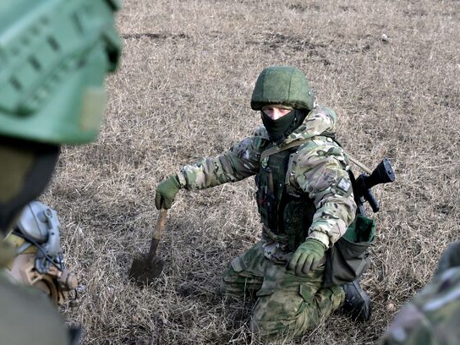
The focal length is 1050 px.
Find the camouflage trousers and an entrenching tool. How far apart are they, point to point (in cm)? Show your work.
Camouflage trousers: at (280, 295), depth ≈ 347.7 cm
Entrenching tool: at (147, 260), depth ≈ 373.9 cm
Difference across the image ≈ 47.4 cm
Depth difference = 373.9 - 347.7 = 26.2 cm
Straight-line distance = sqrt(difference across the image^2 + depth difference^2) = sqrt(47.4^2 + 26.2^2) = 54.2 cm
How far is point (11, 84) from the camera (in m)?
1.37
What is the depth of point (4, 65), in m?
1.36
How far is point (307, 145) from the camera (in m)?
3.57
